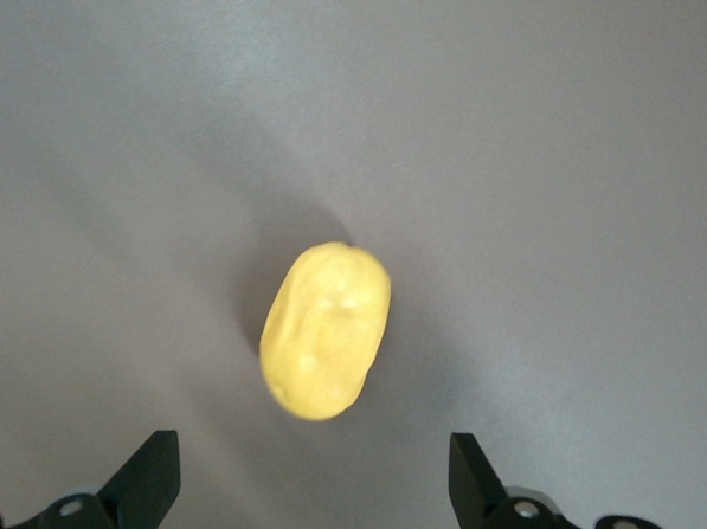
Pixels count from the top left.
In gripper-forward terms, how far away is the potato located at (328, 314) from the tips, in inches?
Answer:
1.0 in more.
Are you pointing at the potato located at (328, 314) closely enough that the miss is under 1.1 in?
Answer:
no
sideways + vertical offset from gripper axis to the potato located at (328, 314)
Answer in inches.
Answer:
The gripper should go 0.2 in right and 2.0 in up.
